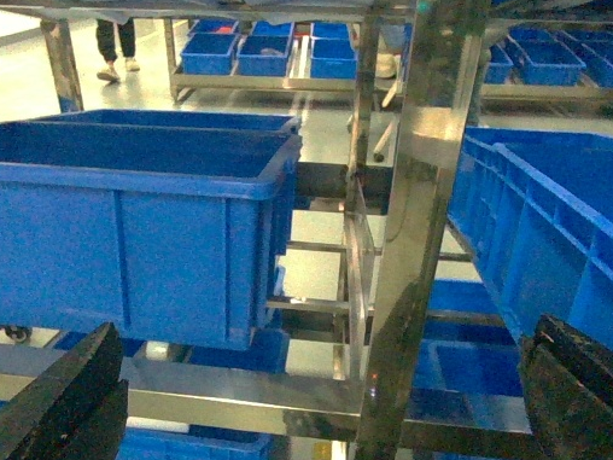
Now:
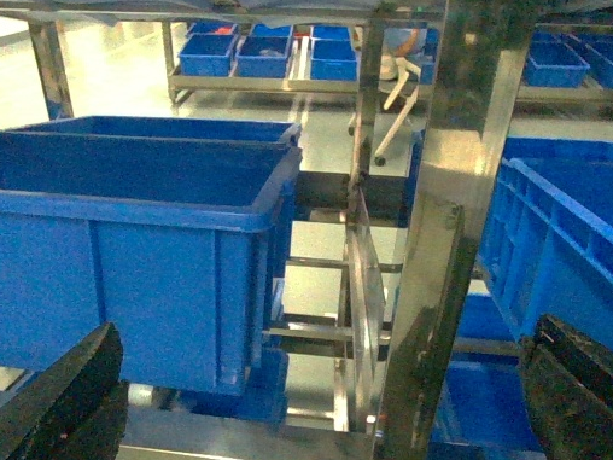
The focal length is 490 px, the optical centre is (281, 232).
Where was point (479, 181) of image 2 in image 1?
[448, 145]
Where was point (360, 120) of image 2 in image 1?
[357, 114]
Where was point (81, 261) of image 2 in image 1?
[106, 228]
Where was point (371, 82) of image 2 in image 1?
[367, 79]
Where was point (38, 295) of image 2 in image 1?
[66, 259]
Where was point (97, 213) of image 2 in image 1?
[119, 183]
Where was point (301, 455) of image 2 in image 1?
[301, 399]
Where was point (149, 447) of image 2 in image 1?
[165, 392]
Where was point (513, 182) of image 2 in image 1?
[495, 164]
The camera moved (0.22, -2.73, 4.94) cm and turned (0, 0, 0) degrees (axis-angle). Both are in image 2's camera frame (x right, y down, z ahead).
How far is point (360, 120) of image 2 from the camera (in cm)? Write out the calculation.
In image 1: (357, 114)
Lens distortion: small
Without the rotation = (357, 114) rotated by (0, 0, 0) degrees = (357, 114)
Disparity in y = 114 - 120 = -6 px, too small to triangulate
Estimated depth ≈ 97.2 cm
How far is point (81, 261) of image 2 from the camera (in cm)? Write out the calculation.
In image 1: (106, 228)
Lens distortion: small
Without the rotation = (106, 228) rotated by (0, 0, 0) degrees = (106, 228)
Disparity in y = 228 - 261 = -33 px
Pixels from centre = 228 - 232 = -4 px
Depth = (focal length * move down - pixels from centre * move ahead) / disparity = (490 * (-2.73) - (-4) * 4.94) / (-33) = (-1337.7 - (-19.76)) / (-33) = -1317.94 / (-33) = 39.9 cm
